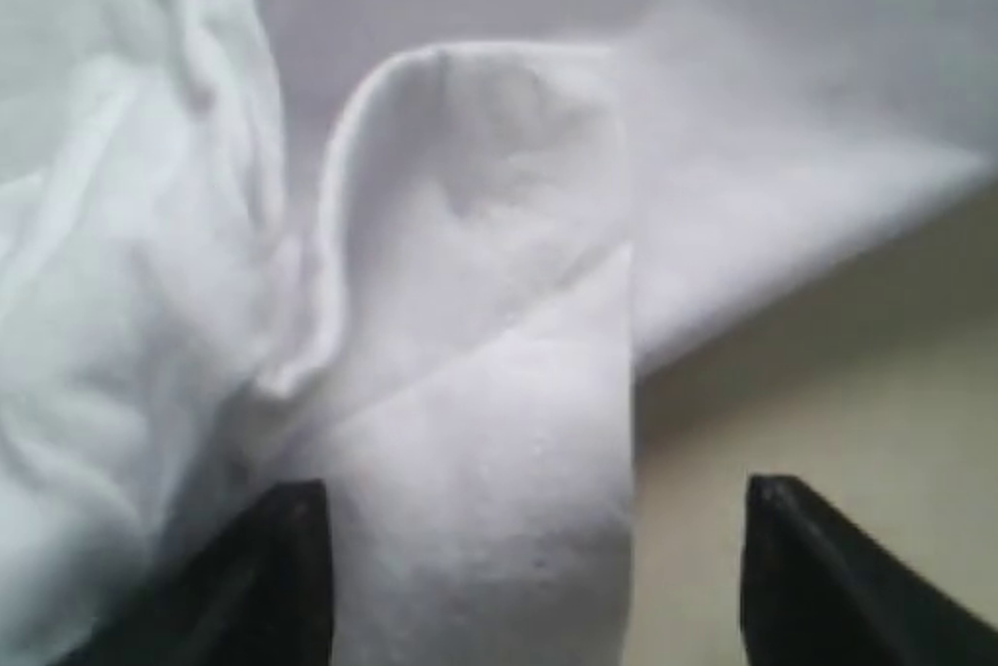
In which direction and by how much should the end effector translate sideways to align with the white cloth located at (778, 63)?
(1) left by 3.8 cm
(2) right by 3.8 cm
2
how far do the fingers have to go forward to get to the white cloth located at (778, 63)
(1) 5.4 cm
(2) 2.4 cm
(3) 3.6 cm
1
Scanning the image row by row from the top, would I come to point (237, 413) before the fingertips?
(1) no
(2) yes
2
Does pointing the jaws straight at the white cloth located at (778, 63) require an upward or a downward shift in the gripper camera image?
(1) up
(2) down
1
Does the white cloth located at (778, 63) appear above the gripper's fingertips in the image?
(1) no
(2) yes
2
